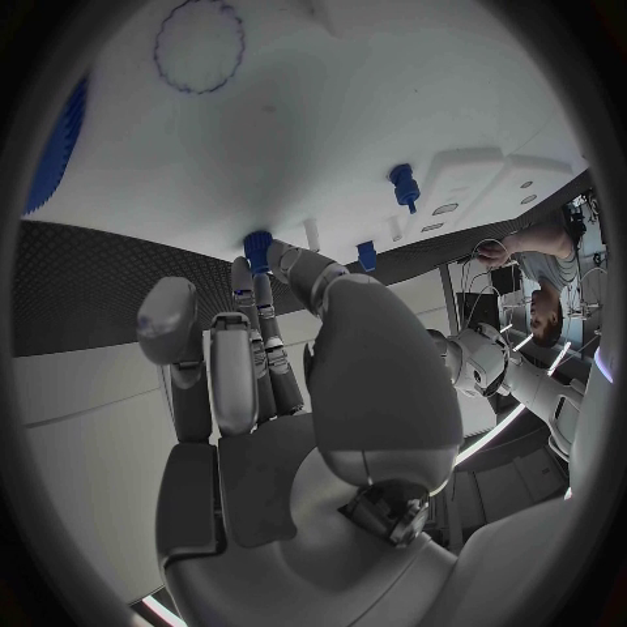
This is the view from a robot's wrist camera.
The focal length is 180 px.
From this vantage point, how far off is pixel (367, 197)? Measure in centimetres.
10.7
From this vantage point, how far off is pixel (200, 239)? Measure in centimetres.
10.1
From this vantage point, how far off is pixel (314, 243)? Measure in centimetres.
13.0
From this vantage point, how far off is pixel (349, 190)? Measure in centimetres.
9.6
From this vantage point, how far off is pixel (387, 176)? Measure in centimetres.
8.7
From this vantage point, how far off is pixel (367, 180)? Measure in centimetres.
8.9
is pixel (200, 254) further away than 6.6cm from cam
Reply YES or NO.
YES.
